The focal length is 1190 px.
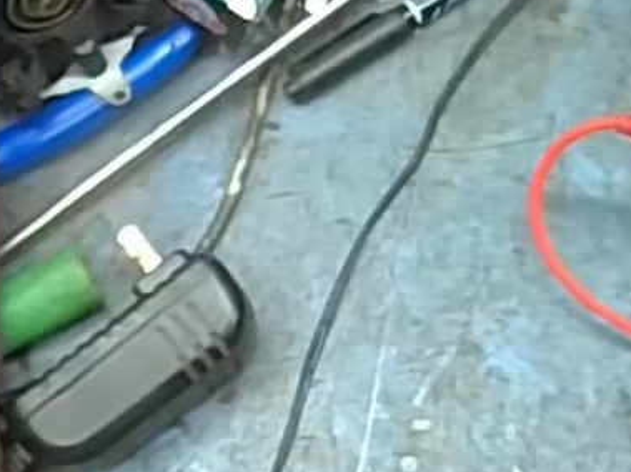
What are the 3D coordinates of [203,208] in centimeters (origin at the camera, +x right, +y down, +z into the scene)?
(-3.5, -0.9, 38.7)

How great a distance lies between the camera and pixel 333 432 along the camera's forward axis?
36.0 centimetres

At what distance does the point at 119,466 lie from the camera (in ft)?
1.185

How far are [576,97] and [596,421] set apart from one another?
0.109m

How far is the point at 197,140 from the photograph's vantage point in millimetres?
393

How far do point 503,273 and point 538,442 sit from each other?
0.179 feet

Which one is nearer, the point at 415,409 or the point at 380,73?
the point at 415,409

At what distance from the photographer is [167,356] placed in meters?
0.333

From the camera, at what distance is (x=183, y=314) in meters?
0.335

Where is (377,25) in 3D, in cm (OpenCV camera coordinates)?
(2.0, -7.0, 39.4)

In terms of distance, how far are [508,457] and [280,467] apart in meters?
0.068

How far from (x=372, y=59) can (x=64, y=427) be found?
158 mm

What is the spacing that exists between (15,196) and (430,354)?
0.141 m

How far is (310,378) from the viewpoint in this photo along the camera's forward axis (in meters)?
0.365

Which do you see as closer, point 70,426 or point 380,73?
point 70,426

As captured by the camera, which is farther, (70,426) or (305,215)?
(305,215)

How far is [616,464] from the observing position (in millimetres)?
350

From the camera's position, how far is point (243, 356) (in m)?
0.369

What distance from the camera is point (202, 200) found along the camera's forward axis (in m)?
0.388

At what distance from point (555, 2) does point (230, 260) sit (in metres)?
0.142

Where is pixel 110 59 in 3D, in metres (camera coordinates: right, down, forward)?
(-0.064, -0.056, 0.387)
